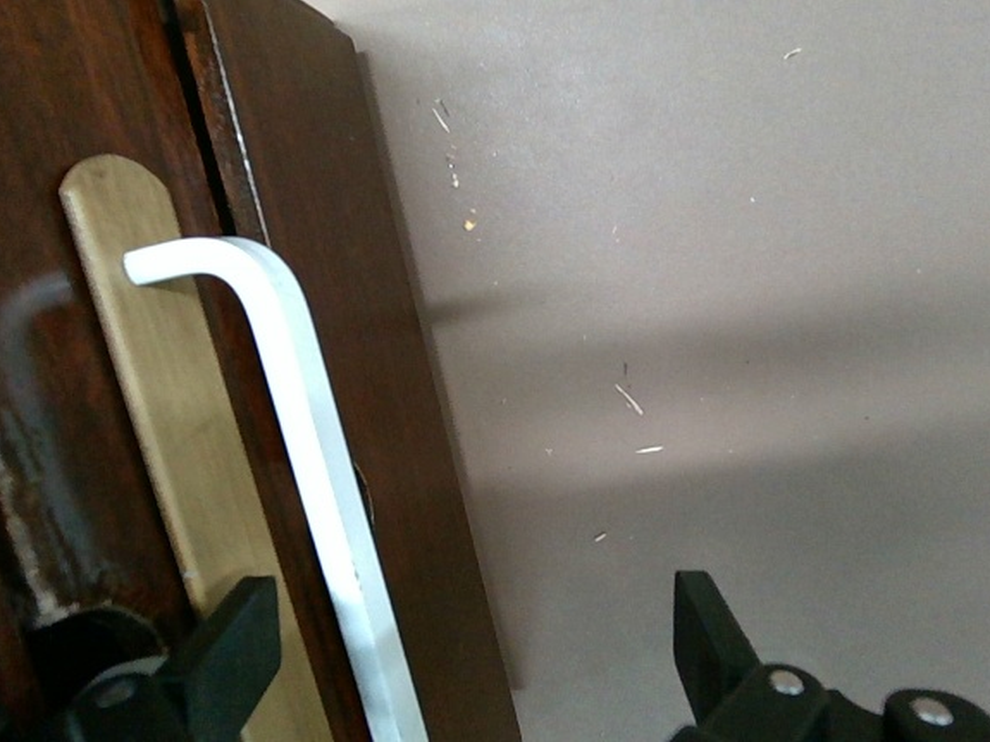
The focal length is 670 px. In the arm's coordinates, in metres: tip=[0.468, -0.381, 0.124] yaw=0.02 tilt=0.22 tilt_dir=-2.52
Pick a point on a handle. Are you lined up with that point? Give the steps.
Handle: at (260, 278)
Going straight down, the gripper lands at: (551, 414)
Offset right in the picture ≈ -0.035 m
Offset up in the picture ≈ 0.080 m
Picture right, in the arm's axes = (cos(yaw), sin(yaw)) = (cos(0.02), sin(0.02)) = (1.000, 0.020)
Picture up, in the arm's axes = (-sin(yaw), cos(yaw)) = (-0.020, 1.000)
Move = offset right × picture right + offset up × picture up = -0.035 × (1.000, 0.020) + 0.080 × (-0.020, 1.000) = (-0.037, 0.079) m
Goal = tip + move = (0.468, -0.381) + (-0.037, 0.079) = (0.431, -0.302) m
Length of the move = √((-0.037)² + 0.079²) = 0.087 m
Lined up (within 0.02 m)? 0.087 ≥ 0.02, so no
